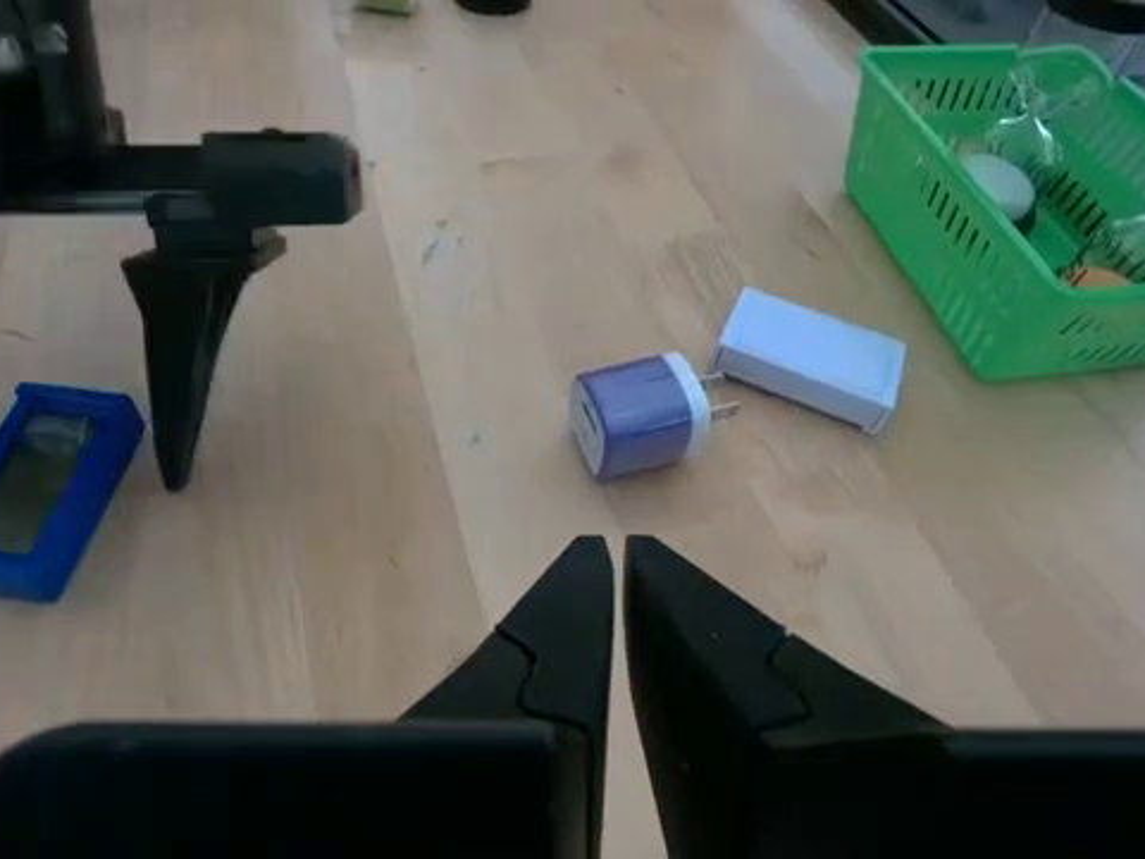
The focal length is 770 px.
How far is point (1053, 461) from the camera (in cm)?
26.7
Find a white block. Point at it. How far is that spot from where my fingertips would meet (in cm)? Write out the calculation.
Where the fingertips would meet: at (615, 564), depth ~ 10.9 cm
White block: at (824, 361), depth ~ 26.5 cm
Ahead = object depth - fingertip depth = 26.5 - 10.9 = 15.6 cm
Right of the fingertips ~ 8.7 cm
Down from the fingertips ~ -4.3 cm
Total distance = sqrt(ahead**2 + right**2 + down**2) = sqrt(15.6**2 + 8.7**2 + (-4.3)**2) = 18.4 cm
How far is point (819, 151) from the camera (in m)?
0.37
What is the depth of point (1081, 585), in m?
0.24
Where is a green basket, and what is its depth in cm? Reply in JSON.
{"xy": [1029, 325], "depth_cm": 25.5}
